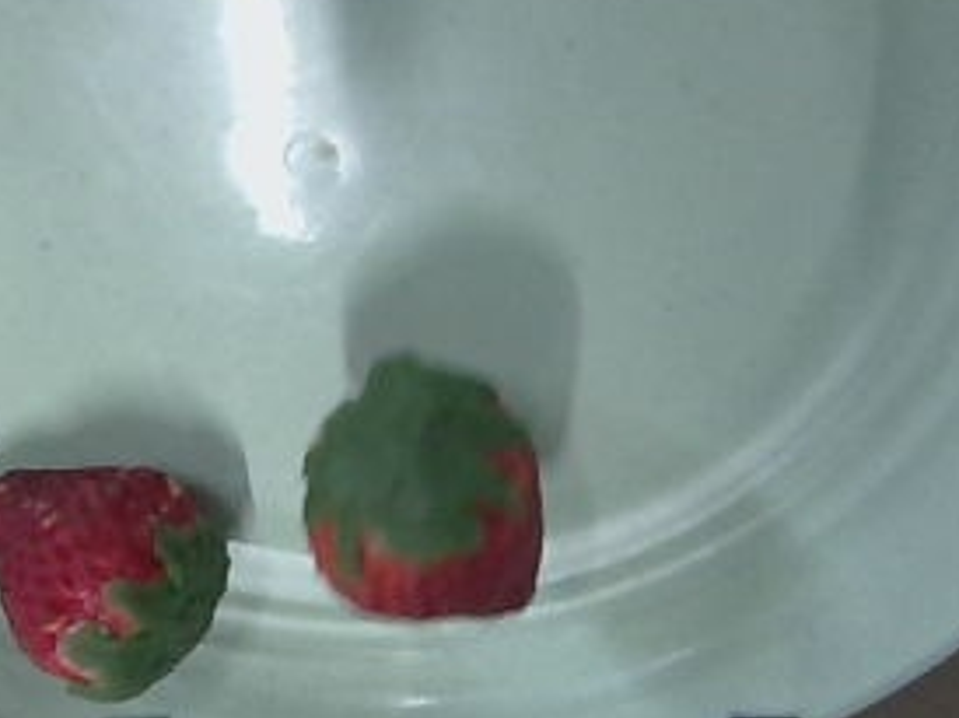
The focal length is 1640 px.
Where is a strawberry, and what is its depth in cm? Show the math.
Position in the image: (421, 467)
Opposite edges: (423, 362), (423, 618)
Size in the image = 618 − 362 = 256 px
Real size ≈ 3.3 cm
Depth = focal length × real size ÷ size in the image = 1640 × 3.3 ÷ 256 = 21.1 cm
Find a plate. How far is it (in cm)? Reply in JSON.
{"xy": [33, 8], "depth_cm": 18.8}
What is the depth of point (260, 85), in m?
0.192
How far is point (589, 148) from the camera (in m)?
0.193
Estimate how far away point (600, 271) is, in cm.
20.3
